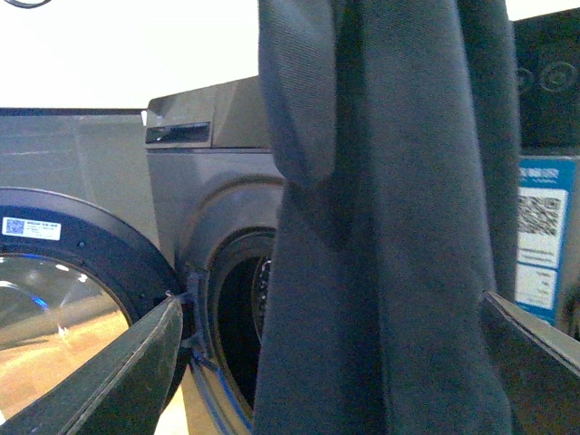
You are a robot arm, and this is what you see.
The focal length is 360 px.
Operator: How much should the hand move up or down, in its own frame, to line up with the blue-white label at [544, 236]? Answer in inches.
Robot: down by 2.2 inches
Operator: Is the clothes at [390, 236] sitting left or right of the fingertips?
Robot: right
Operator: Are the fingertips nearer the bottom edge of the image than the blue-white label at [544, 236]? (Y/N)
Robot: Y
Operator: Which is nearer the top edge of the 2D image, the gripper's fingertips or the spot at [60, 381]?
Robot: the gripper's fingertips
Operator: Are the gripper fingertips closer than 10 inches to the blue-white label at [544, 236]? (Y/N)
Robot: Y
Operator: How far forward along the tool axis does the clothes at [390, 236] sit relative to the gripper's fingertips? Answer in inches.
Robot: 2.5 inches
